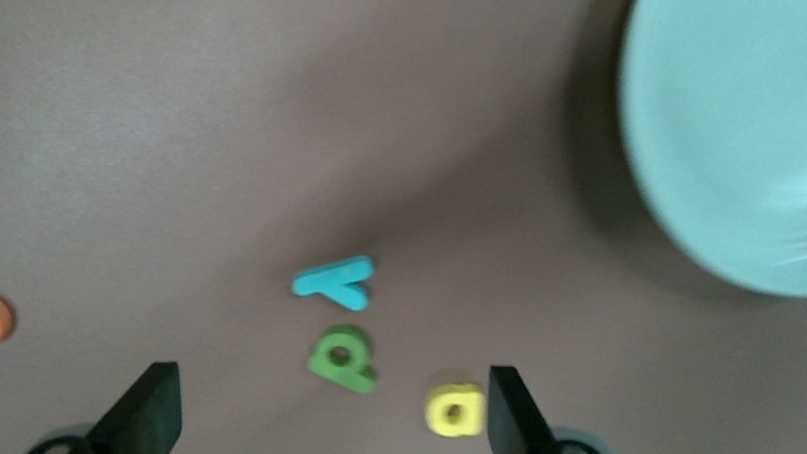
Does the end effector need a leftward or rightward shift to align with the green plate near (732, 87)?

right

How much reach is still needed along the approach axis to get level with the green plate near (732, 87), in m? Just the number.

0.075

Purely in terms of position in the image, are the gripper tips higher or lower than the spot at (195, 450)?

higher

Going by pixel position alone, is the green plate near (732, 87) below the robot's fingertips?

no

